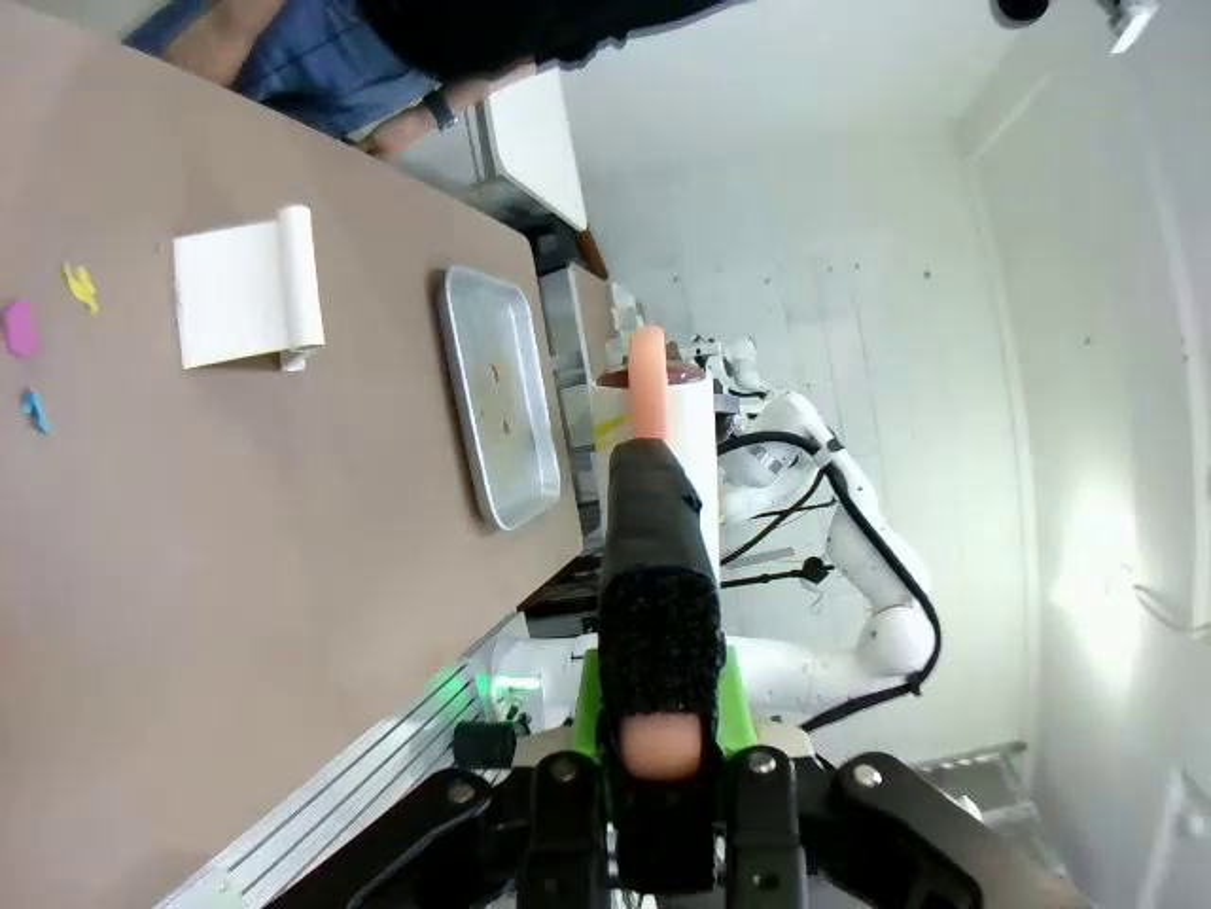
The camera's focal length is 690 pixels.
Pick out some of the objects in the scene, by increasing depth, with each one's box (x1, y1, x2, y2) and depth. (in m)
blue clip: [21, 388, 51, 434]; 0.304 m
yellow clip: [62, 263, 98, 316]; 0.345 m
white paper roll: [278, 205, 325, 371]; 0.456 m
metal tray: [439, 267, 560, 530]; 1.010 m

